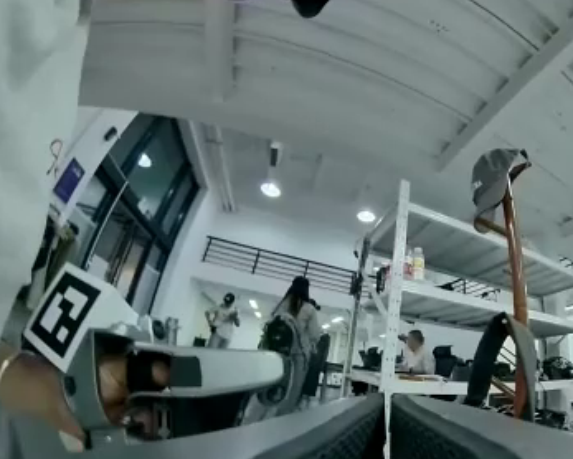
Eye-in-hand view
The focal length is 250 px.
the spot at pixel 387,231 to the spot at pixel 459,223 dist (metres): 0.4
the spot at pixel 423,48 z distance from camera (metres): 1.3
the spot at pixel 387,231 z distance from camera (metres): 1.4
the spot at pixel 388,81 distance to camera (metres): 1.6
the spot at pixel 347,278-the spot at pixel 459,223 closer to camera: spot at pixel 459,223
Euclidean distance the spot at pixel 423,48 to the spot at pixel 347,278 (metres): 5.4
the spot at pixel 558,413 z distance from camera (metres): 0.8
